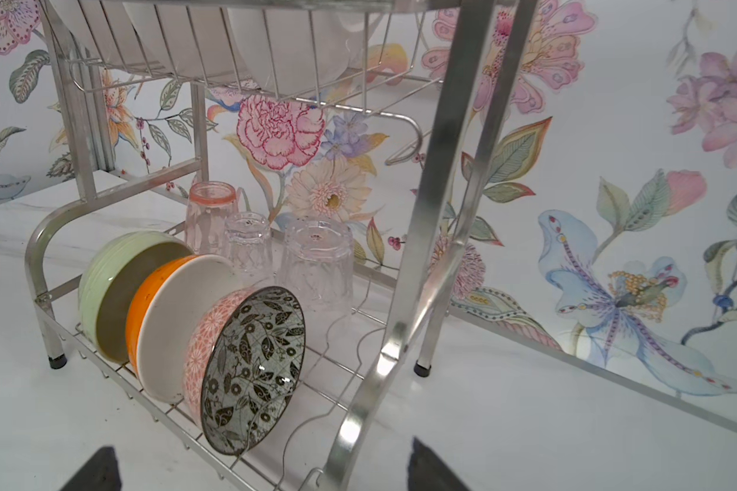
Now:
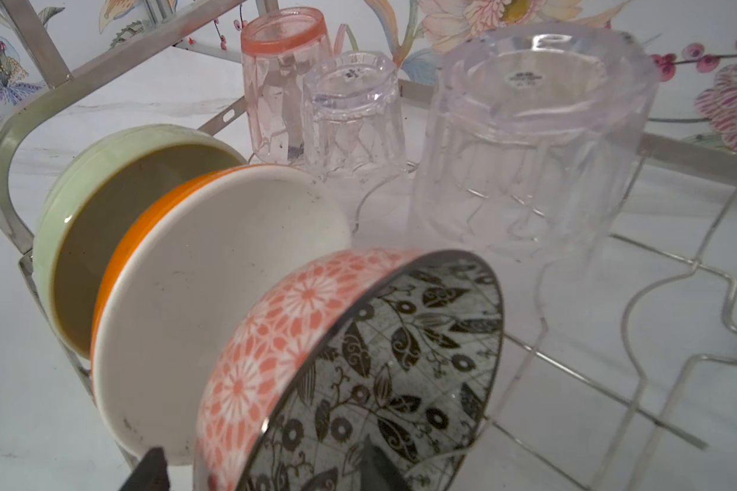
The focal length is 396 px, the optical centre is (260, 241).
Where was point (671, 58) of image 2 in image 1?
[398, 239]
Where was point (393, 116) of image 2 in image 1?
[267, 246]
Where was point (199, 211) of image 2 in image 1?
[189, 268]
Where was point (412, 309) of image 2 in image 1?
[271, 326]
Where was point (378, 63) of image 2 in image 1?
[262, 220]
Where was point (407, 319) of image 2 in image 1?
[269, 332]
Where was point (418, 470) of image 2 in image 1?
[270, 405]
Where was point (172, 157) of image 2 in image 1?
[160, 249]
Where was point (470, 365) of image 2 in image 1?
[293, 352]
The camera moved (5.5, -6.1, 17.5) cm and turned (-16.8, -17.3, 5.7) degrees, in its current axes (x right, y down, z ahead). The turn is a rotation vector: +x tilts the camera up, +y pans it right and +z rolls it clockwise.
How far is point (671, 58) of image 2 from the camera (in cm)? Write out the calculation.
In image 1: (398, 239)
Lens distortion: small, but non-square pixels can throw off triangulation
Depth by eye ≈ 27.8 cm
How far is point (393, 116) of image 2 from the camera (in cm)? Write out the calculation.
In image 1: (267, 246)
Lens distortion: small
With the camera's turn undone = (267, 246) rotated by (16.8, 17.3, -5.7) degrees = (389, 116)
Disparity in x = 389 − 393 = -4 px, too small to triangulate
Depth by eye ≈ 20.7 cm
